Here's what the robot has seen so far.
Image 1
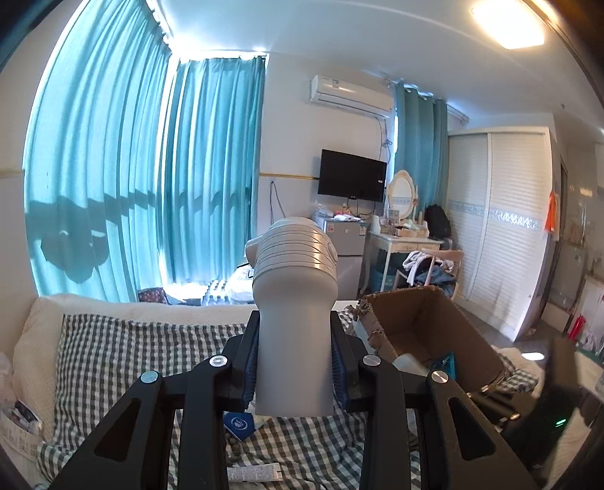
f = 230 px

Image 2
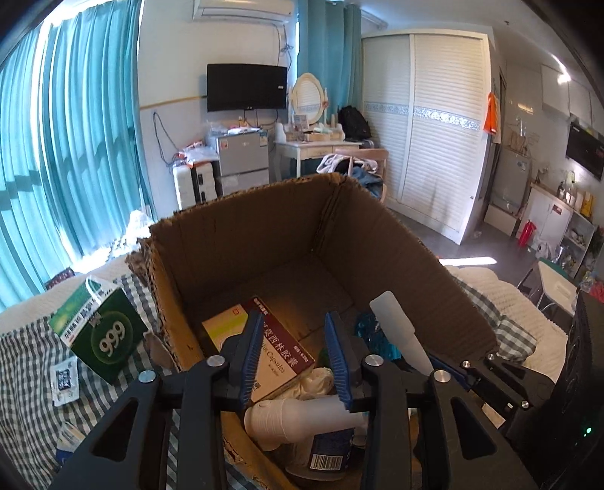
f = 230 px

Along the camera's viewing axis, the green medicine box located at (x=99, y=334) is 0.160 meters out.
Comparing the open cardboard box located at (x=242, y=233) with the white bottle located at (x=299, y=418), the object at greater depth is the open cardboard box.
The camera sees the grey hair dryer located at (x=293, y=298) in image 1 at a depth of 0.093 meters.
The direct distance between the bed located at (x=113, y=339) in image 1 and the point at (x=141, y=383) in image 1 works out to 0.471 meters.
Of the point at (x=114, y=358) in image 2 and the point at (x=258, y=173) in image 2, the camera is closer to the point at (x=114, y=358) in image 2.
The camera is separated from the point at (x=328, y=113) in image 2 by 2.025 meters.
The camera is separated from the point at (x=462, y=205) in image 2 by 1.671 meters.
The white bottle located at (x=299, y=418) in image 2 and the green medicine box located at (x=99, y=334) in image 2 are 0.197 meters apart.
